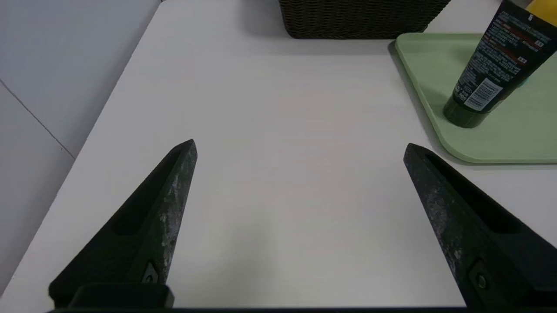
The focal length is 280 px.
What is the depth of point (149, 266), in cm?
7.4
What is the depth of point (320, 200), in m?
0.28
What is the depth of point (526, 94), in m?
0.38
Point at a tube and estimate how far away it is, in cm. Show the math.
Position in the image: (491, 70)
Endpoints: (477, 46), (529, 76)
Size in pixels = √((529 - 477)² + (76 - 46)²) = 60 px
Actual size ≈ 6.2 cm
Distance = focal length × actual size / size in pixels = 280 × 6.2 / 60 = 28.9 cm
